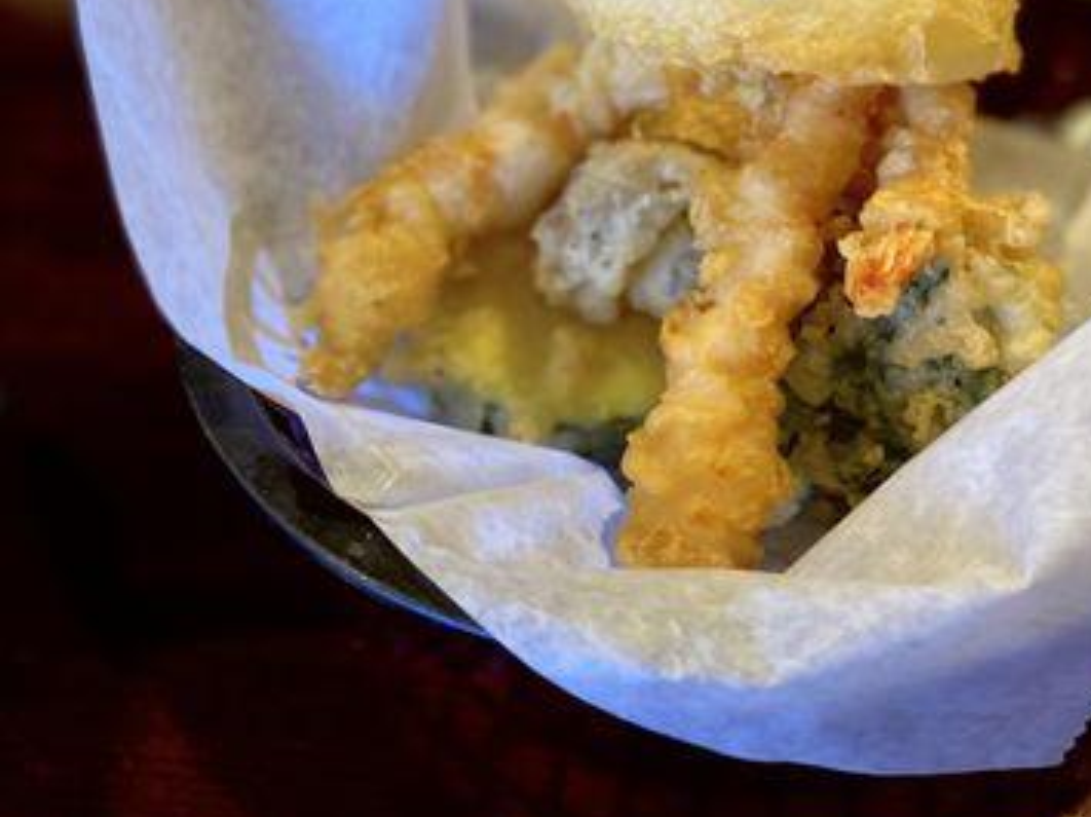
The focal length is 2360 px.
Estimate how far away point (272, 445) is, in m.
0.416
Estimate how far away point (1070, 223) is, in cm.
49.9
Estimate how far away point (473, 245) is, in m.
0.459
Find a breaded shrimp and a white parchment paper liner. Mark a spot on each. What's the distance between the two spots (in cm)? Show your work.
Breaded shrimp: pixel (738, 340), depth ~ 40.1 cm
White parchment paper liner: pixel (907, 565), depth ~ 37.5 cm
Gap in the image plane ~ 4.4 cm
Depth gap = 40.1 - 37.5 = 2.6 cm
Straight-line distance = sqrt(gap in the image plane**2 + depth gap**2) = sqrt(4.4**2 + 2.6**2) = 5.1 cm
